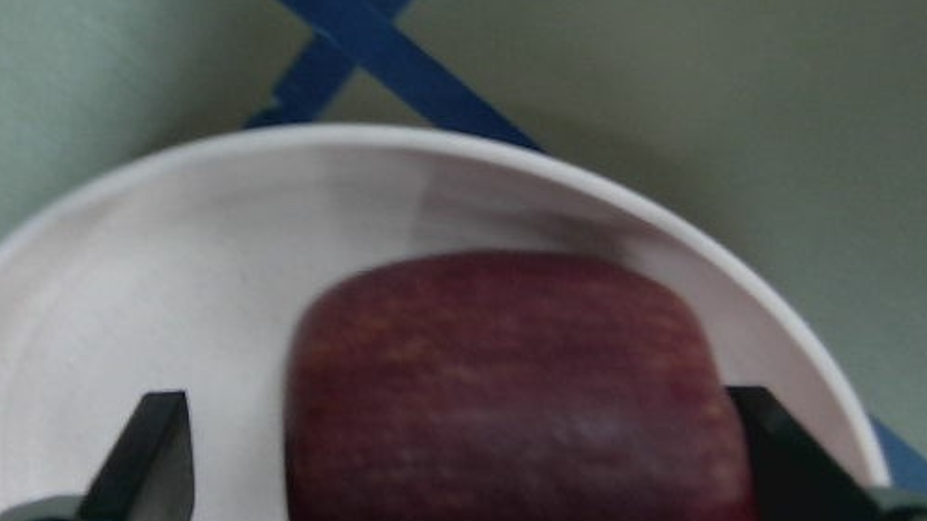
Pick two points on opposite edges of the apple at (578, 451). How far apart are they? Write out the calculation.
Actual size ≈ 6.1 cm
Edge pixels: (286, 451), (744, 451)
Apparent size = 744 − 286 = 458 px
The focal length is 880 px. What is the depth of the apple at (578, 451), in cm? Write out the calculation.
Depth = focal length × actual size ÷ apparent size = 880 × 6.1 ÷ 458 = 11.7 cm
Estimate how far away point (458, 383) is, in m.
0.113
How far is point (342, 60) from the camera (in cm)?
16.1
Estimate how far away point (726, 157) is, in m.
0.161
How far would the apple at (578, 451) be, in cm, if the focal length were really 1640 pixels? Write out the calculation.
Depth = focal length × actual size ÷ apparent size = 1640 × 6.1 ÷ 458 = 21.8 cm
